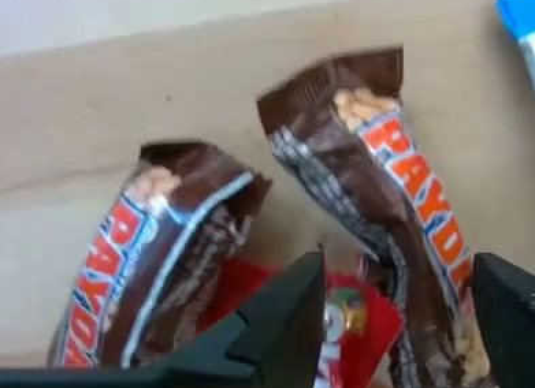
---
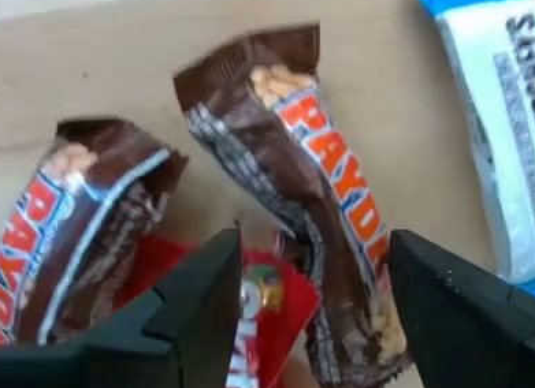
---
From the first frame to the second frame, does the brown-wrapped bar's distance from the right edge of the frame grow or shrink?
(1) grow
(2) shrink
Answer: 1
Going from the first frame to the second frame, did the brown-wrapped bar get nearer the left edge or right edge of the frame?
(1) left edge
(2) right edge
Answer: 1
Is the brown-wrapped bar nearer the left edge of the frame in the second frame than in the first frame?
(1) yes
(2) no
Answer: 1
